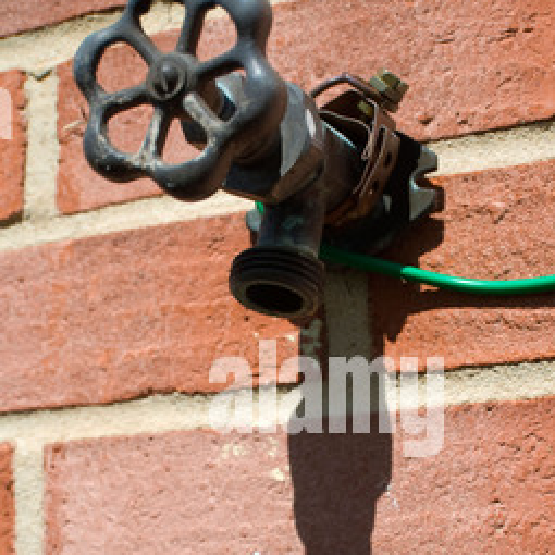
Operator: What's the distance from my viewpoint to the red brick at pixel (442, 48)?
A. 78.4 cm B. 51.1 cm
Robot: B
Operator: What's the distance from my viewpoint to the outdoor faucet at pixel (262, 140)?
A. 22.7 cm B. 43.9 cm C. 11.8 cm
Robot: B
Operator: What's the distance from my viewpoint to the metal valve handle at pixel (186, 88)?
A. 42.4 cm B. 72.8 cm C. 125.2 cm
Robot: A
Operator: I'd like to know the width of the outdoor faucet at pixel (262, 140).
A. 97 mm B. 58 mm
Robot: B
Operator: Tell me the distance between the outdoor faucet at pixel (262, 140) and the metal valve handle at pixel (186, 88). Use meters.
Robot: 0.028 m.
